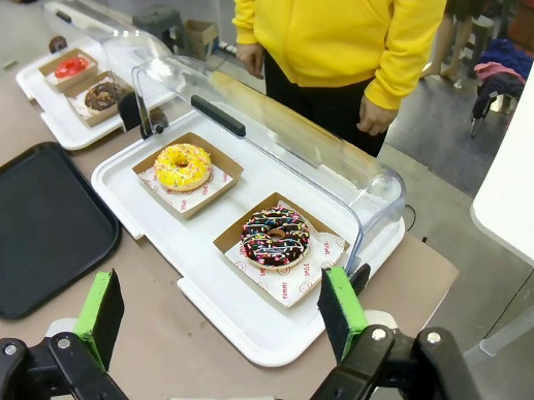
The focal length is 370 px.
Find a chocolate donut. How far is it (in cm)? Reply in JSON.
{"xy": [275, 235], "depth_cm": 49.3}
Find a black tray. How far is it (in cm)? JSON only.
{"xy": [35, 223], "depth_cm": 57.4}
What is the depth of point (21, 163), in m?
0.681
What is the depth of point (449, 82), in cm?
227.7
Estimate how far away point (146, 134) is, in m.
0.662
